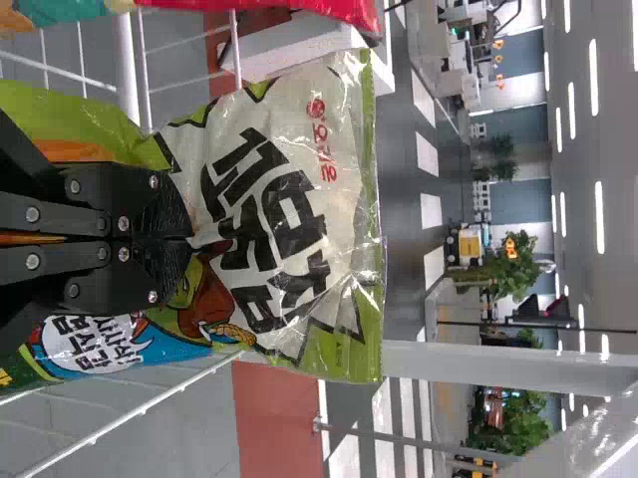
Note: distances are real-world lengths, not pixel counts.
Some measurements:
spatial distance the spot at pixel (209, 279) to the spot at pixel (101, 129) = 3.6 inches.
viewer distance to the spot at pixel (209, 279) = 6.8 inches.
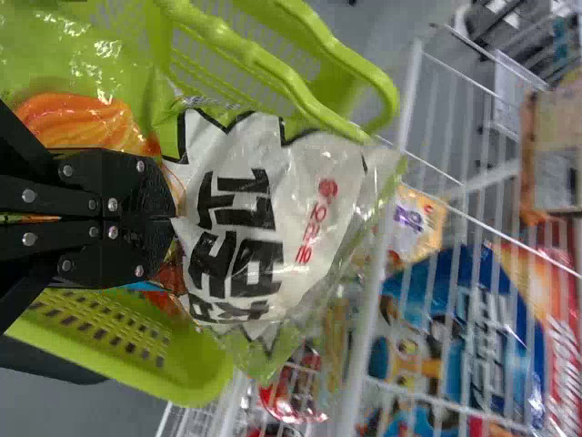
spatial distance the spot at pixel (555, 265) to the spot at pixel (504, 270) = 2.1 inches.
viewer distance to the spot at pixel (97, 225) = 4.6 inches.
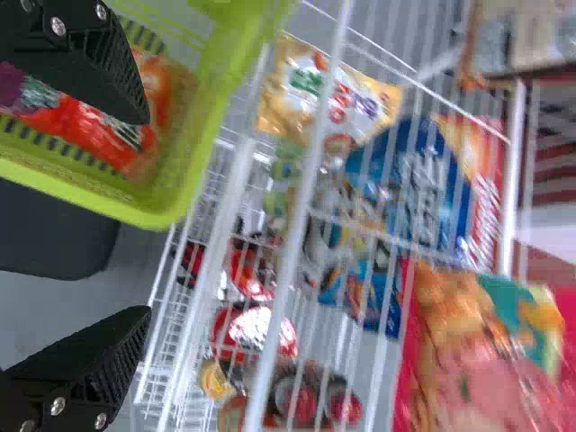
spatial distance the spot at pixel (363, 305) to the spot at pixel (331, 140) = 10.5 inches.
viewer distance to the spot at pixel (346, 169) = 19.7 inches.
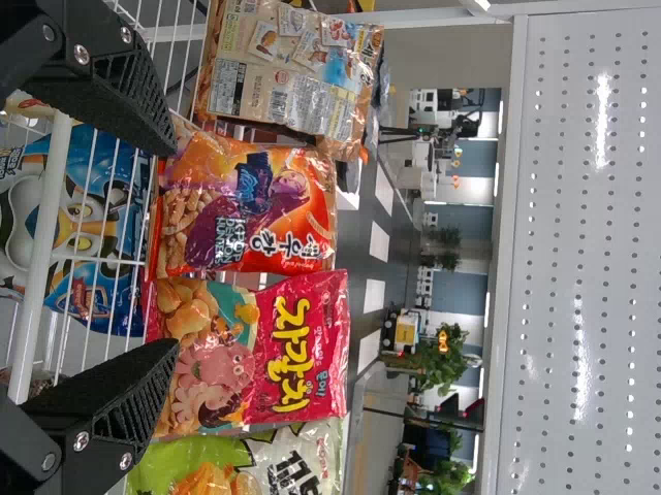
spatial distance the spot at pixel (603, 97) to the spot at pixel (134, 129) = 19.2 inches.
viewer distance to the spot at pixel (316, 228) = 19.0 inches.
